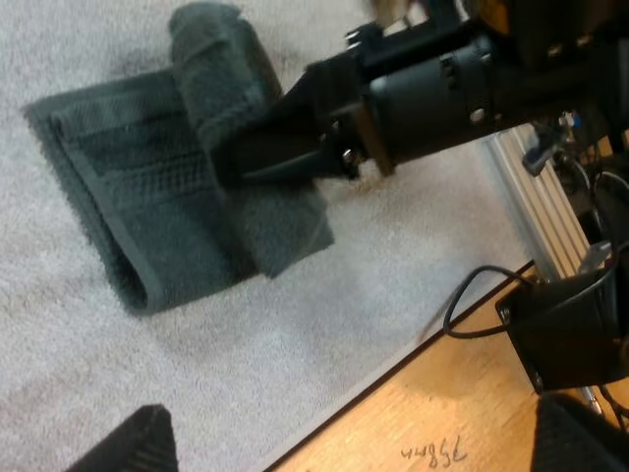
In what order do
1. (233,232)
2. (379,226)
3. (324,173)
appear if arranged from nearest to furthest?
(324,173)
(233,232)
(379,226)

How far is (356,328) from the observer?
0.388 meters

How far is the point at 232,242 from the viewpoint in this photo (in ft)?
1.137

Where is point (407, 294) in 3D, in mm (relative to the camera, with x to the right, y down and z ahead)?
(56, 34, 421)

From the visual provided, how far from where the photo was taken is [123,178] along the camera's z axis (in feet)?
1.062

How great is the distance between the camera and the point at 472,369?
0.434 m

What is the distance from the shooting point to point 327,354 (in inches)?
14.60

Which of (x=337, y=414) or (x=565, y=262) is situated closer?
(x=337, y=414)

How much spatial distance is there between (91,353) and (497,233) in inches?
13.00

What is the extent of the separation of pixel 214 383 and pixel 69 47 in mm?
199

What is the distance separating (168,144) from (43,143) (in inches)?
2.51

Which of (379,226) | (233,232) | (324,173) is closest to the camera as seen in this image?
(324,173)

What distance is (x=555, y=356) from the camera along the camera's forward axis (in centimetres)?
45.0

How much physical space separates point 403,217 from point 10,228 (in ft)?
0.849

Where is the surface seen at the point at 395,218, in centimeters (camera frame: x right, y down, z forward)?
(5.0, -2.0, 43.8)

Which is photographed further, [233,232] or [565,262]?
[565,262]

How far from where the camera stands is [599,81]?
24.9 cm

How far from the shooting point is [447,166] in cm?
49.1

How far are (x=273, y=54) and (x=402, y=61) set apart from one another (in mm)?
170

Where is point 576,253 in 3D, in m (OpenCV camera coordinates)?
(0.215, 0.006, 0.522)

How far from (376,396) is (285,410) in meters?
0.067

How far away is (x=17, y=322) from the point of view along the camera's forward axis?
0.279 metres
